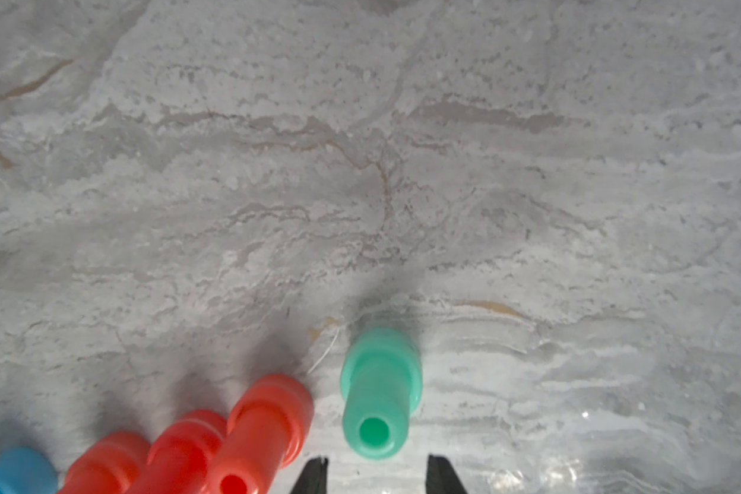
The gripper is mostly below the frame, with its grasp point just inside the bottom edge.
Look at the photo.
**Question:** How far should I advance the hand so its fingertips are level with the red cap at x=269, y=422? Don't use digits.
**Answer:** Three centimetres

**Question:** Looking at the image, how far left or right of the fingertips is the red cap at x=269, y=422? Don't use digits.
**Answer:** Left: four centimetres

